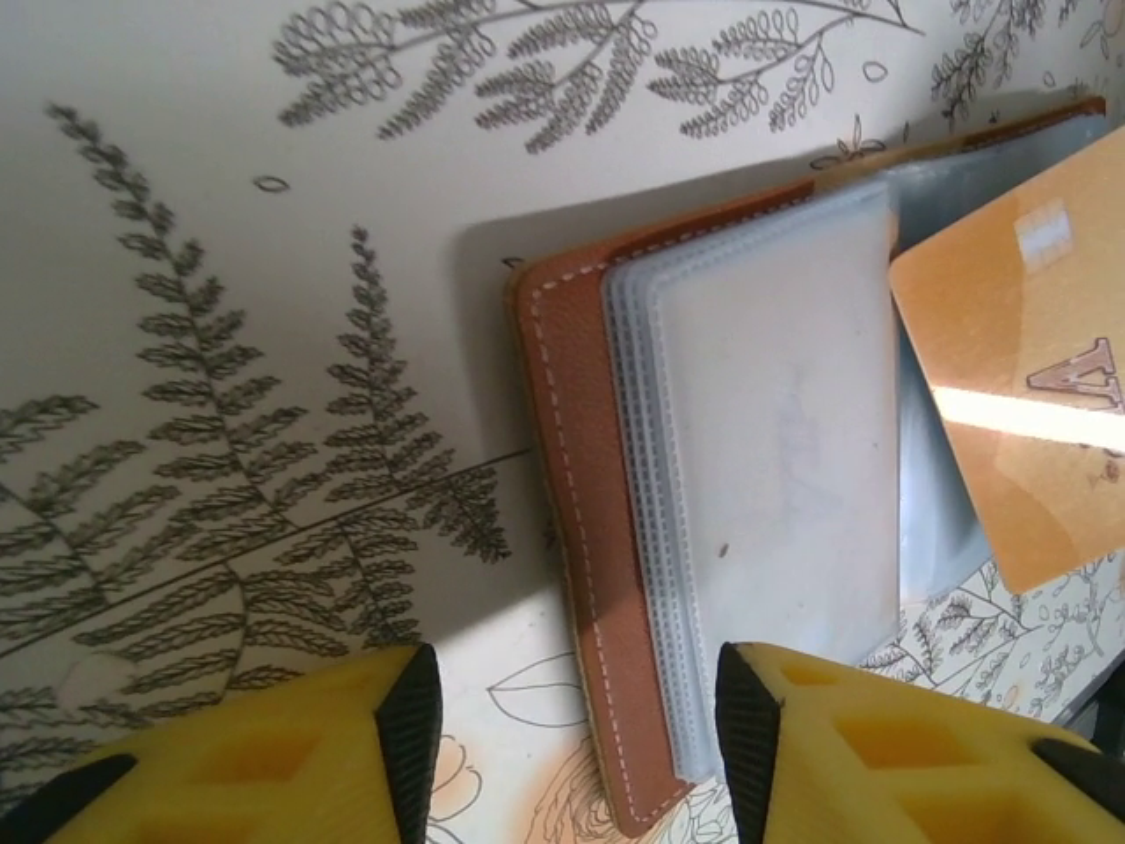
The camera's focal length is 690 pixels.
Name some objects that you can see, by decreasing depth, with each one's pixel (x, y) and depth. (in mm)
orange card: [1013, 315]; 120 mm
brown leather card wallet: [556, 310]; 84 mm

